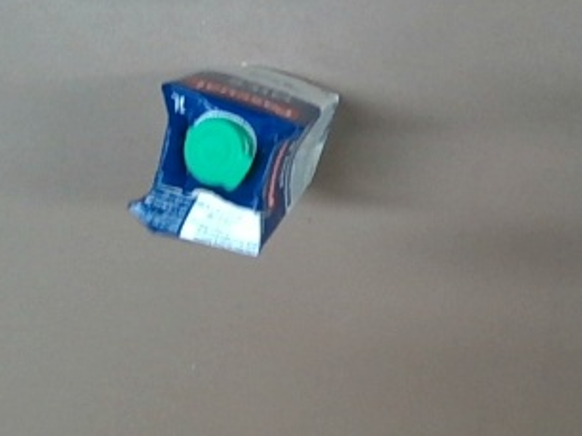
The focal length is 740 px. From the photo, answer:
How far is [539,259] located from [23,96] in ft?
1.331

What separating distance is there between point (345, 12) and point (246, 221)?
0.755 ft

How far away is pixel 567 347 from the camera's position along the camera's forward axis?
1.839 feet

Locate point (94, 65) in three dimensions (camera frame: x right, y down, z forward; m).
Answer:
(-0.141, -0.111, 0.562)

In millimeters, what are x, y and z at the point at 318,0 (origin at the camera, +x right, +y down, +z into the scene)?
(21, -154, 527)

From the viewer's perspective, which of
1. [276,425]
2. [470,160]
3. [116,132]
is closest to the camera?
[470,160]

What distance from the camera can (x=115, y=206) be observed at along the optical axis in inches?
23.09

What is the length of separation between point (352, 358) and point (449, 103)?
0.215 metres

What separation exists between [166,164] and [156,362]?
28.9cm

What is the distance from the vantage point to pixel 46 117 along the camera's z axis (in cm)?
57.7

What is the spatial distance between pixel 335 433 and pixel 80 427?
0.699 ft

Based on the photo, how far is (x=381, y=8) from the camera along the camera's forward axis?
522 mm

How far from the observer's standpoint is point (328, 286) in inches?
22.73

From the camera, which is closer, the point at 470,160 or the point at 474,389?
the point at 470,160

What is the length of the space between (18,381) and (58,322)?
2.58 inches

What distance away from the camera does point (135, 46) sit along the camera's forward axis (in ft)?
1.819

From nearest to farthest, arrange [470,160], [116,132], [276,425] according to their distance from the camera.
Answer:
[470,160]
[116,132]
[276,425]

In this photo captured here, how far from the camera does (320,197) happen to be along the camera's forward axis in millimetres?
561

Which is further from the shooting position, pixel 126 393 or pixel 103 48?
pixel 126 393

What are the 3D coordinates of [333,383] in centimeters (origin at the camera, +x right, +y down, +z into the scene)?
(3.6, 13.4, 59.7)

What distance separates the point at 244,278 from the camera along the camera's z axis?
585 mm

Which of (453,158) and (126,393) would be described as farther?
(126,393)

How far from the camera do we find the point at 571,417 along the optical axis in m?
0.574
